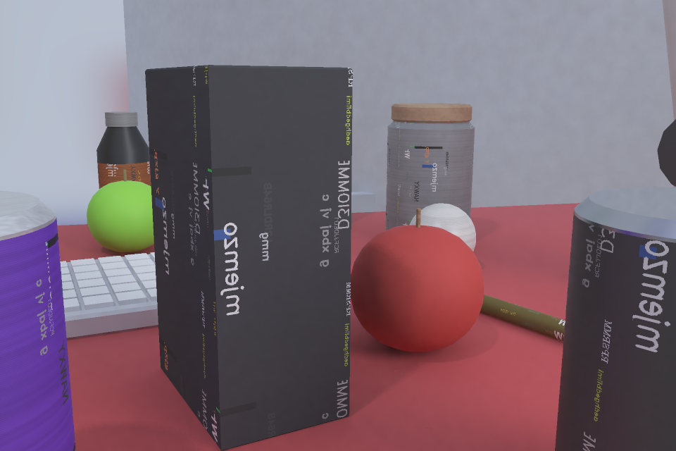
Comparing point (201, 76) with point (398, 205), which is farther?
point (398, 205)

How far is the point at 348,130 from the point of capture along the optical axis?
0.269 meters

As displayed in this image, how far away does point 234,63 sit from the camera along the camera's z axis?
165.89 inches

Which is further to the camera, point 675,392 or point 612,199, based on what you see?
point 612,199

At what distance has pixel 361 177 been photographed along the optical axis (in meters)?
3.623

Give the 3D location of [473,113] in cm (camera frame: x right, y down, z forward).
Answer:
(62.5, -51.8, 309.4)

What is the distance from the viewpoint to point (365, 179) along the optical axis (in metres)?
3.607

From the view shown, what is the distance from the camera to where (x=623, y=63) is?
260.7 cm

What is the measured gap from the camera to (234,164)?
24.8 centimetres

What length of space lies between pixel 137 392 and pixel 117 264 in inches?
7.08

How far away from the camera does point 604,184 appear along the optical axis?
2.727 meters

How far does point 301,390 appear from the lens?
0.922ft

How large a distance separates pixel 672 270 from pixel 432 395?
0.167m

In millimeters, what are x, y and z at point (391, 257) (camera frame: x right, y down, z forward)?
(28, 16, 344)

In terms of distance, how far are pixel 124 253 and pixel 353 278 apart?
29.1cm

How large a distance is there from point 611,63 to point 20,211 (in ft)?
9.158
